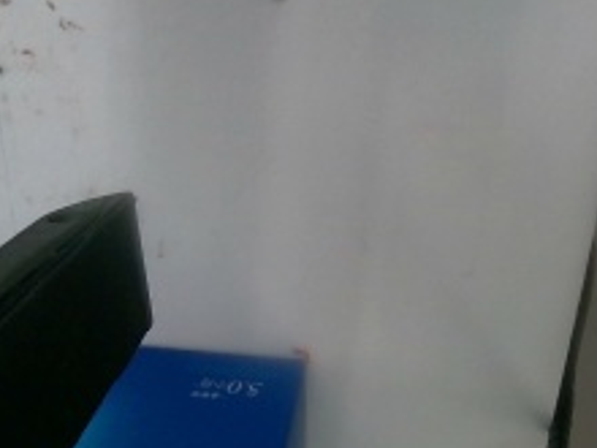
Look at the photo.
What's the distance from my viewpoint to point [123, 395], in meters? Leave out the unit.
0.306
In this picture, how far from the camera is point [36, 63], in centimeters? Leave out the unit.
28.6
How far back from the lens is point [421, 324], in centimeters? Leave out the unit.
31.1
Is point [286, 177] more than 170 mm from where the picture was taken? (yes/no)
Yes
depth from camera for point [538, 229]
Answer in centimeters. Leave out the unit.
28.2
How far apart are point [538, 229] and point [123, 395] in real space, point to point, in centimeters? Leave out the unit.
22.1
